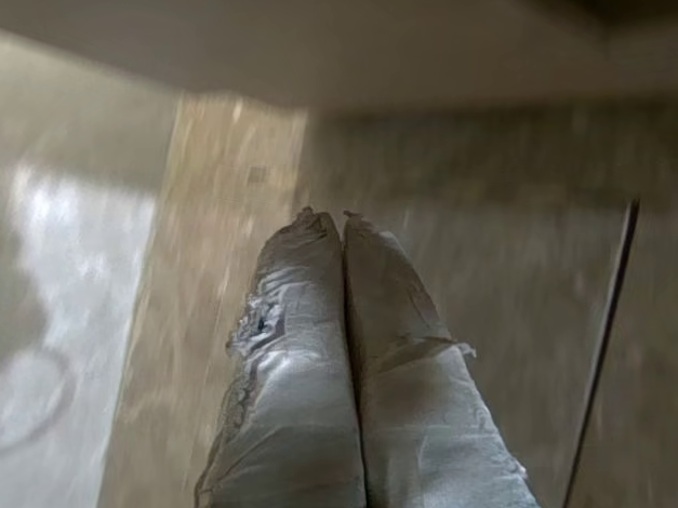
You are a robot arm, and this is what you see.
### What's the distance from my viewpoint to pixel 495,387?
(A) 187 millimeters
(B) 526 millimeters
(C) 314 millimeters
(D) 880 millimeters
C

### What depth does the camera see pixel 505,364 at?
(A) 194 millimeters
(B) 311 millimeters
B

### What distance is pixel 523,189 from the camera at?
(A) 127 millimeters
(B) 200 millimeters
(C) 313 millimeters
C

